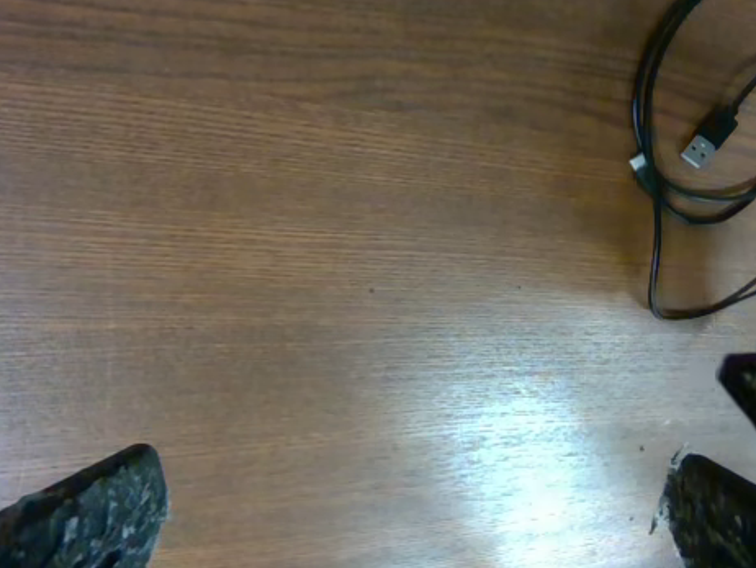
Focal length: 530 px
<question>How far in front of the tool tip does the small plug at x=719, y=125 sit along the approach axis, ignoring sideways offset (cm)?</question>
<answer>21.9 centimeters</answer>
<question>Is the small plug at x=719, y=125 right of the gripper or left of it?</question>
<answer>right</answer>
